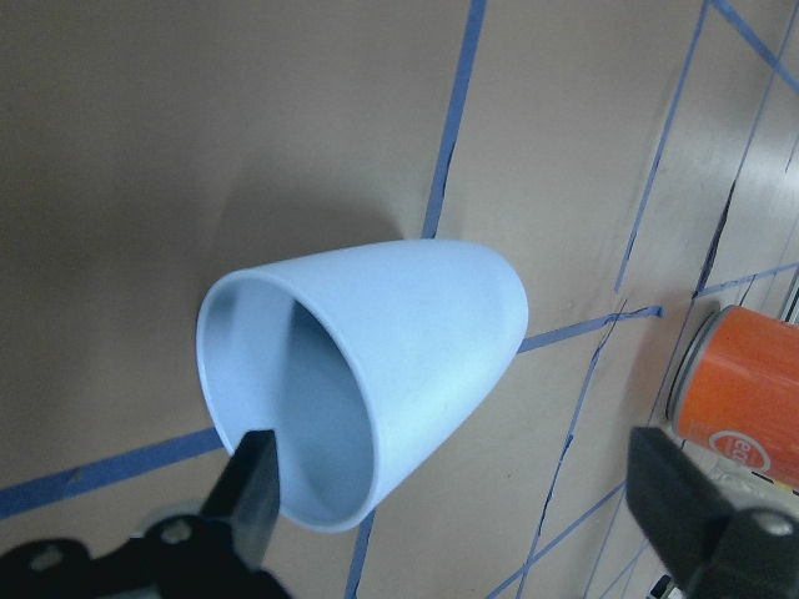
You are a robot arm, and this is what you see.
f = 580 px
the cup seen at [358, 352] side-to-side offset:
Left 0.9 inches
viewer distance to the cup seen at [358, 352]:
5.8 inches
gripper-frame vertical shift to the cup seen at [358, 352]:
Up 1.1 inches
